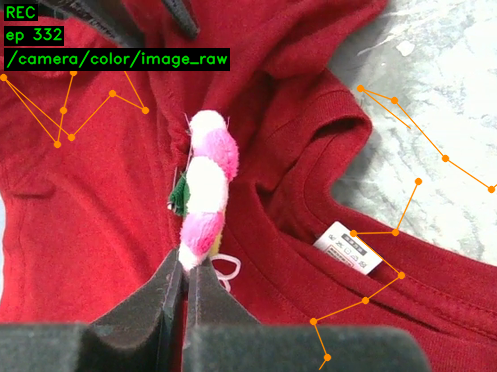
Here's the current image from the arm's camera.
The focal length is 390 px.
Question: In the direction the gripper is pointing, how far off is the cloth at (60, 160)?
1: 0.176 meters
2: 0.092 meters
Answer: 1

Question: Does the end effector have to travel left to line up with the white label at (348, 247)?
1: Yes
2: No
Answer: 2

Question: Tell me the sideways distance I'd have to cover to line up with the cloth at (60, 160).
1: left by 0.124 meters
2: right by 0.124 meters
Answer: 1

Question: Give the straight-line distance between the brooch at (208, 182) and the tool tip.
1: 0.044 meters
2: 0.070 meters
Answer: 1

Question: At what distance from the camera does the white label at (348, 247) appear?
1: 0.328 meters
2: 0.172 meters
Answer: 2

